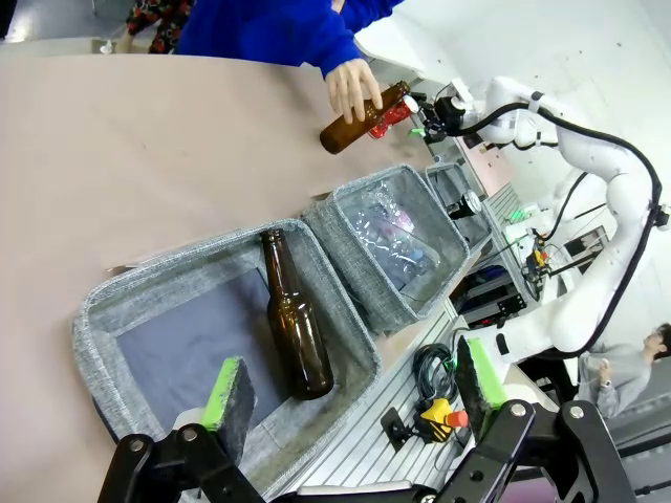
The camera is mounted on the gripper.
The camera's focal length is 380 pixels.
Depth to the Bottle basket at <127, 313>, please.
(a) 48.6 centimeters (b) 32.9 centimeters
b

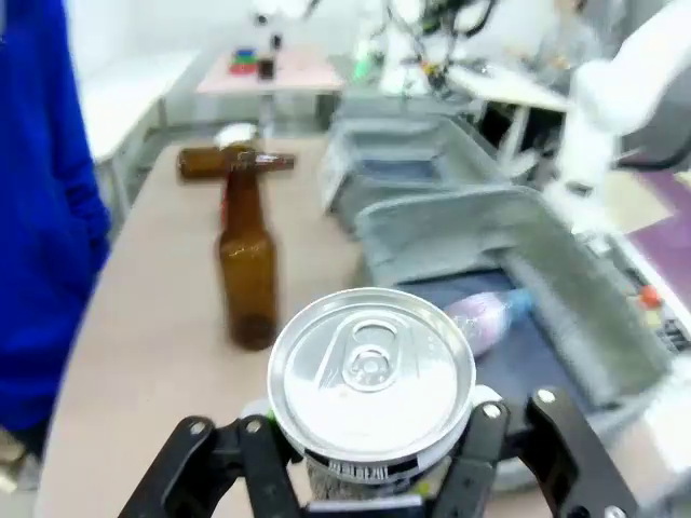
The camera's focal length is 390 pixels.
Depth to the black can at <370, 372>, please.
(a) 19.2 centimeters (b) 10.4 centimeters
b

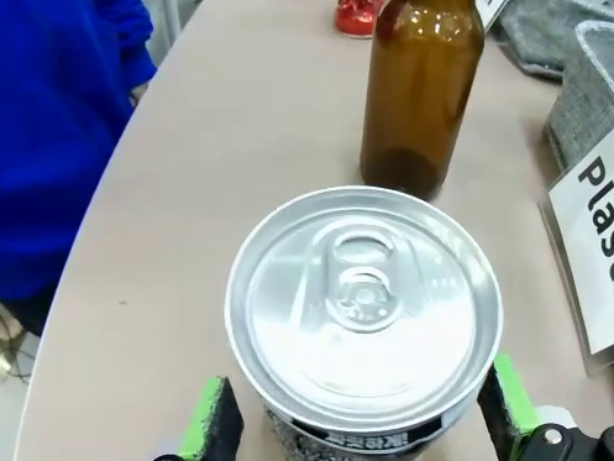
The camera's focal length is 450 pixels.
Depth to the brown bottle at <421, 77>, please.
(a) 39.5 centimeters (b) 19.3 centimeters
b

